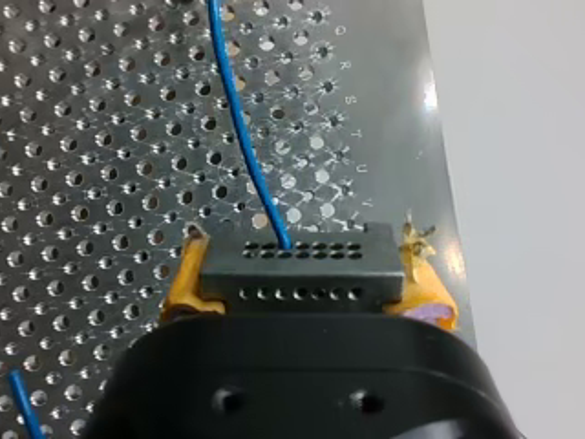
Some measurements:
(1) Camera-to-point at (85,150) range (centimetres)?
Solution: 32.8
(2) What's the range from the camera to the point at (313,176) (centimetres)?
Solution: 33.1
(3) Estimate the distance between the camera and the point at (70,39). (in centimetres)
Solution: 33.9
